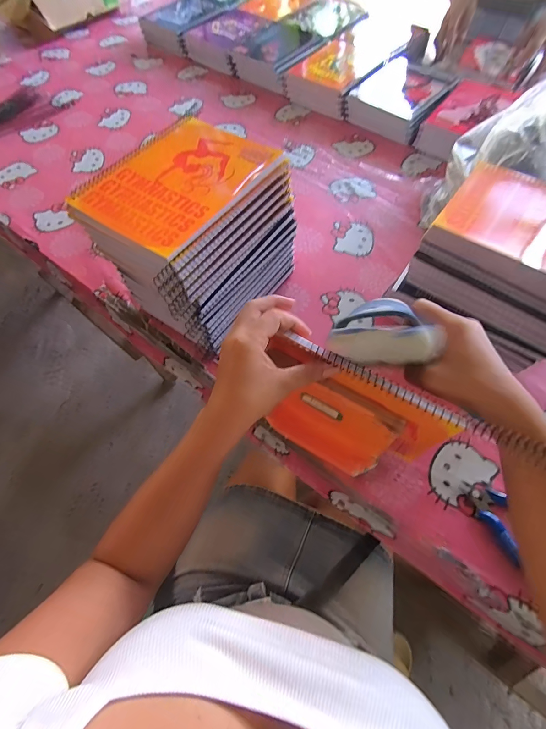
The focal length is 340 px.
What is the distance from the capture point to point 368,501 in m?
0.391

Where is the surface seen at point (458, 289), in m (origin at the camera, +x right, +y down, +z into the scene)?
(0.240, -0.097, 0.439)

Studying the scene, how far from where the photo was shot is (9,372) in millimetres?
1508

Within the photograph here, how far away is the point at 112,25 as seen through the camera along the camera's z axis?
1007mm

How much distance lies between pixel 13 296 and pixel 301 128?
4.982 ft

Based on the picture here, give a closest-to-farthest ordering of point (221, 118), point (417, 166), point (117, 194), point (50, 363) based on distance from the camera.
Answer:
point (117, 194) < point (417, 166) < point (221, 118) < point (50, 363)

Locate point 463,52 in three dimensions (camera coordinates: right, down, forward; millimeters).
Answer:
(473, -776, 844)

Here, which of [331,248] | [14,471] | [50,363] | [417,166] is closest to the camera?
[331,248]

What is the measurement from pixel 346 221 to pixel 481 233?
27.1cm

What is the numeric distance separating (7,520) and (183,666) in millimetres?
1404

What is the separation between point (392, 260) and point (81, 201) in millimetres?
447

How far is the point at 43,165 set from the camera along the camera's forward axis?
0.707 meters

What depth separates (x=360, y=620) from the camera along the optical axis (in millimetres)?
473

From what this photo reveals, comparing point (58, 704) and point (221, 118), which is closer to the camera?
point (58, 704)

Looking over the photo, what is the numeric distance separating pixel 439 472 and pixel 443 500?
1.23 inches

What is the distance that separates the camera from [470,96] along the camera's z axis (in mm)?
696

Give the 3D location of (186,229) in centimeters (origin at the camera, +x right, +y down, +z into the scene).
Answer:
(-8.5, -13.2, 33.4)

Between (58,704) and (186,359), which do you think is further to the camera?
(186,359)

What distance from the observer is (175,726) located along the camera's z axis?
0.557 feet

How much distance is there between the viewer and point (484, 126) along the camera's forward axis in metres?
0.552

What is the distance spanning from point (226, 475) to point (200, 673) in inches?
16.02

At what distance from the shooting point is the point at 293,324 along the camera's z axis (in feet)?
1.026

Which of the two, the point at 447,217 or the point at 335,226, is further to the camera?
the point at 335,226
